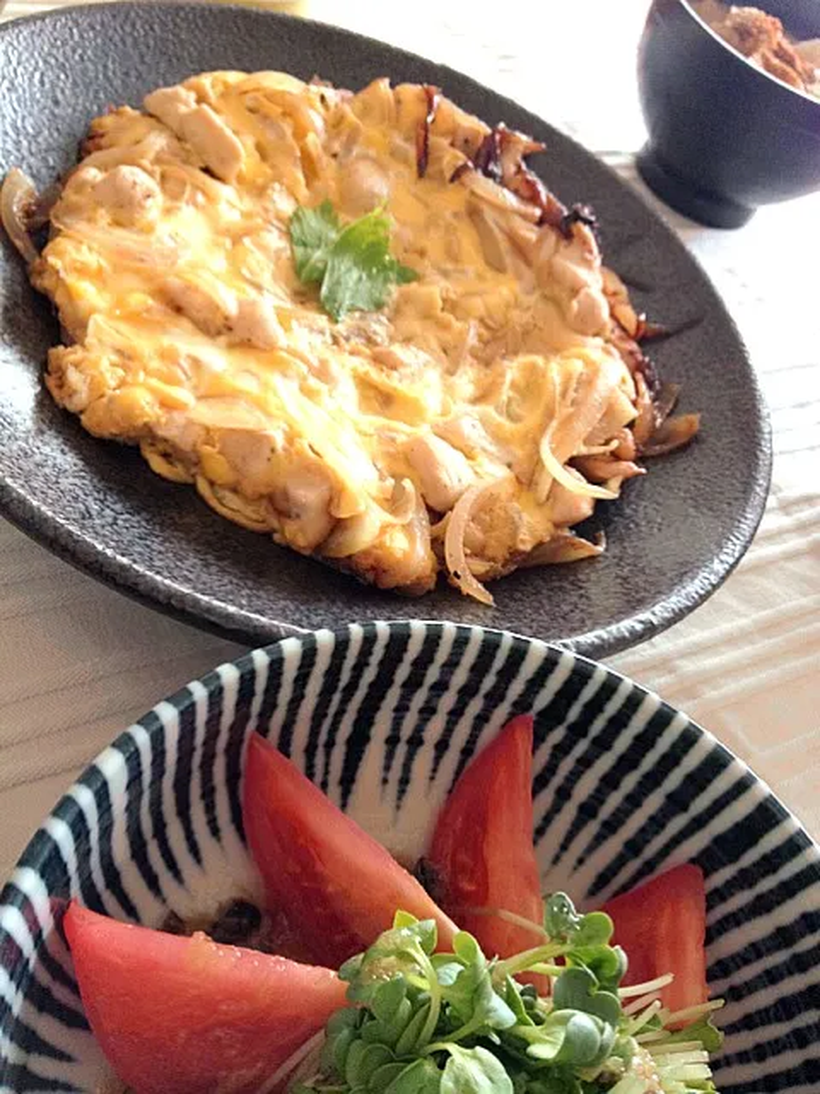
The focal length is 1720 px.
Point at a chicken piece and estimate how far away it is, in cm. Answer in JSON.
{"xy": [199, 130], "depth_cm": 52.9}
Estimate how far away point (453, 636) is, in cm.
38.0
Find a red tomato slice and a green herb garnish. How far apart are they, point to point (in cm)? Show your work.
Red tomato slice: pixel (491, 845), depth ~ 38.5 cm
Green herb garnish: pixel (345, 258), depth ~ 52.9 cm
Offset in the image plane ~ 16.0 cm
Depth offset = 52.9 - 38.5 = 14.4 cm
Straight-line distance = sqrt(offset in the image plane**2 + depth offset**2) = sqrt(16.0**2 + 14.4**2) = 21.5 cm
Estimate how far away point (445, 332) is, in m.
0.54
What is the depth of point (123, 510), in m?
0.44
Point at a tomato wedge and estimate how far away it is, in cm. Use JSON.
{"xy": [193, 1005], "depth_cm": 33.8}
